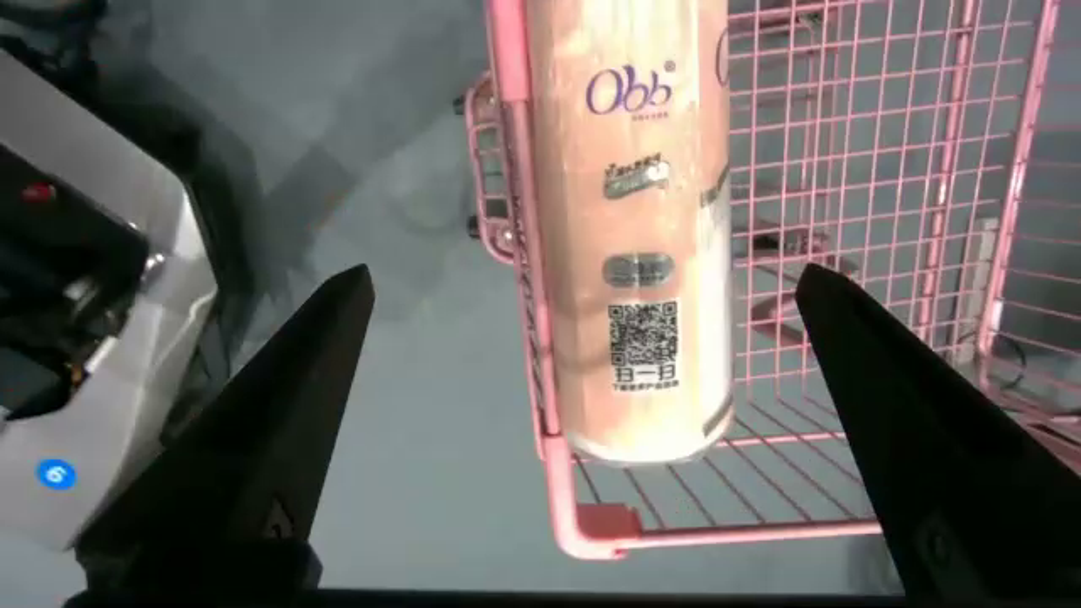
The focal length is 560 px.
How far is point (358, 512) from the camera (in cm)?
111.1
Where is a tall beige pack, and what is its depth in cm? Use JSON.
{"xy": [629, 56], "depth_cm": 19.7}
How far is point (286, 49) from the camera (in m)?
0.825
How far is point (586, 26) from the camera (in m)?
0.195
